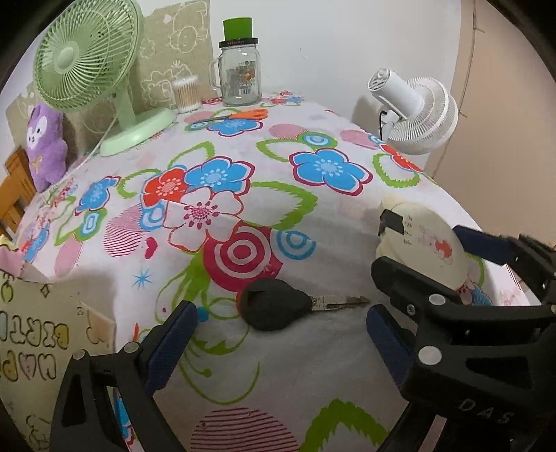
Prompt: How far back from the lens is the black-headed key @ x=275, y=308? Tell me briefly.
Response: The distance from the camera to the black-headed key @ x=275, y=308 is 0.113 metres.

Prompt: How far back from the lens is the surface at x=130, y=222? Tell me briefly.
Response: The distance from the camera to the surface at x=130, y=222 is 0.161 metres.

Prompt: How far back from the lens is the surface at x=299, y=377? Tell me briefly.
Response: The distance from the camera to the surface at x=299, y=377 is 0.094 metres.

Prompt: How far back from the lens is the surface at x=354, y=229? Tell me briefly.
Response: The distance from the camera to the surface at x=354, y=229 is 0.152 metres.

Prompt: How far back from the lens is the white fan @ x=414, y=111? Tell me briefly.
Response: The distance from the camera to the white fan @ x=414, y=111 is 0.436 metres.

